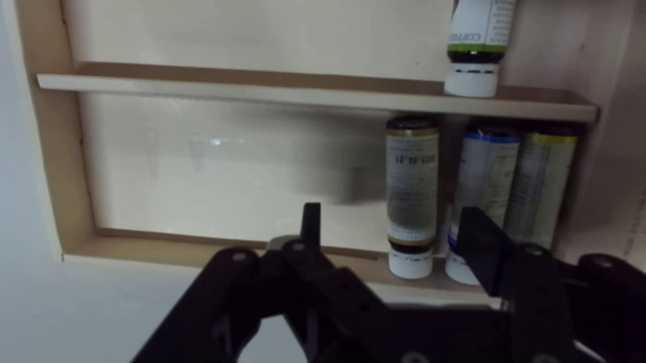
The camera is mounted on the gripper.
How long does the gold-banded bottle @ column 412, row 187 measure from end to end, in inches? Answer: Best guess, 3.2 inches.
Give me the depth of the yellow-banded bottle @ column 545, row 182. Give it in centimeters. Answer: It's roughly 16.4 centimeters from the lens.
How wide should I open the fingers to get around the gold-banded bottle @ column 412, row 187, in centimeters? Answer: 2.4 centimeters
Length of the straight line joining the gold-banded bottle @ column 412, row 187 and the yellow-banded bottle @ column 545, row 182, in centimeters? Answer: Estimated: 5.8 centimeters.
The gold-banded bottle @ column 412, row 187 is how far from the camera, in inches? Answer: Roughly 6.7 inches from the viewpoint.
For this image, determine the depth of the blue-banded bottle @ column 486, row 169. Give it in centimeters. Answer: Roughly 16.5 centimeters.
